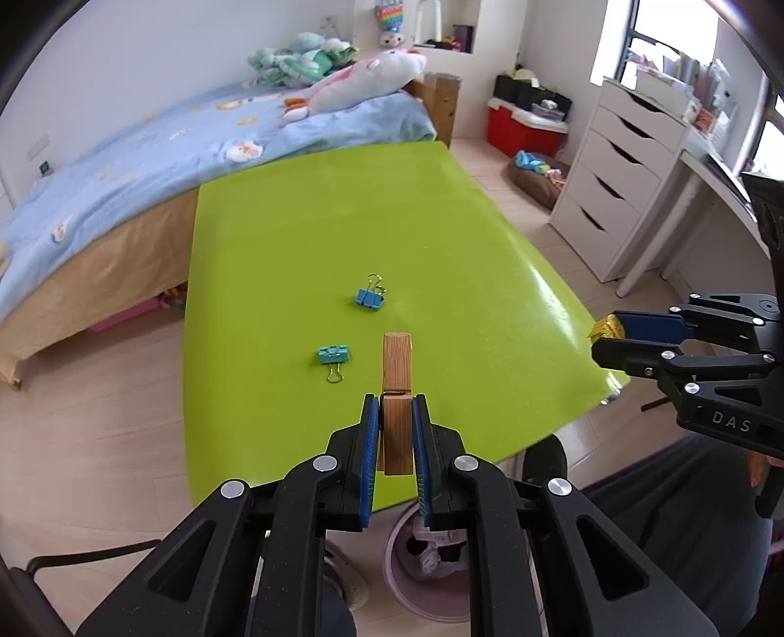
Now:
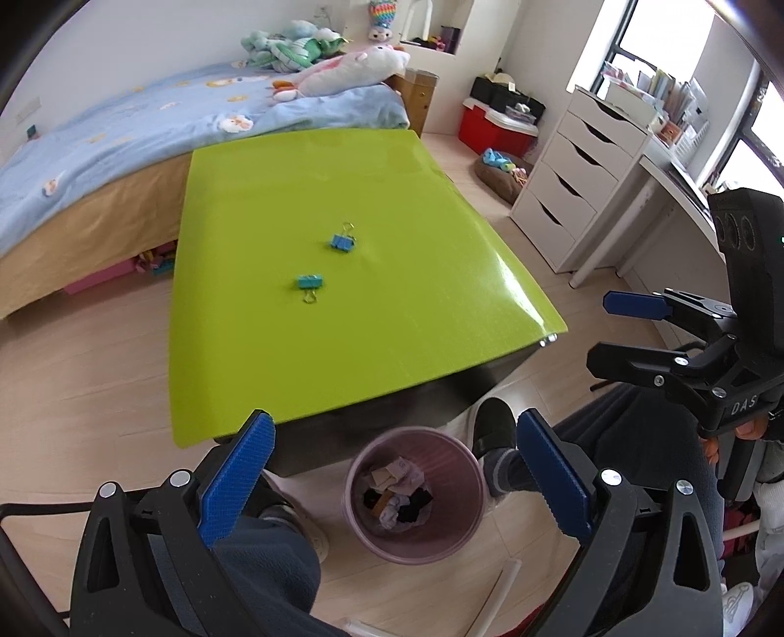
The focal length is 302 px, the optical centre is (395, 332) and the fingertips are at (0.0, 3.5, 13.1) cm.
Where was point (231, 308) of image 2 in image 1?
[244, 391]
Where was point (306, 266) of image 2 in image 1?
[328, 332]
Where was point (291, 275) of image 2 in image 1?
[311, 346]
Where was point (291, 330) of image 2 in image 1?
[315, 419]
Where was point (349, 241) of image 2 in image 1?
[377, 296]
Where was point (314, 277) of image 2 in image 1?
[337, 349]
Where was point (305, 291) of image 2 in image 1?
[328, 367]
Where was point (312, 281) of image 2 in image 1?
[335, 356]
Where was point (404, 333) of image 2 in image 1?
[449, 415]
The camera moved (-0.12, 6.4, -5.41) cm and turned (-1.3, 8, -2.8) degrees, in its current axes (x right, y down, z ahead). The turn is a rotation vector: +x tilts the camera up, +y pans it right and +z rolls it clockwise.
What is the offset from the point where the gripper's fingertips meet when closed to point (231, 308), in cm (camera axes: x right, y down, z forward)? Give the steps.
Match in image 1: (244, 391)
Lens distortion: too large to triangulate
Depth ~ 27.5 cm
Right of the camera ~ -16.8 cm
Down from the camera ~ -2.4 cm
Offset = (right, down, depth) - fingertips = (-16.8, -2.4, 27.5) - (0.0, 3.5, 13.1) = (-16.8, -5.9, 14.4) cm
Would the fingertips close on that exact spot? no
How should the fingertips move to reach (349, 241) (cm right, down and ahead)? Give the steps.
Match in image 1: (377, 296)
Lens distortion: too large to triangulate
Depth ~ 34.3 cm
Right of the camera ~ -5.5 cm
Down from the camera ~ -10.8 cm
Offset = (right, down, depth) - fingertips = (-5.5, -10.8, 34.3) - (0.0, 3.5, 13.1) = (-5.5, -14.3, 21.2) cm
Would the fingertips close on that exact spot? no
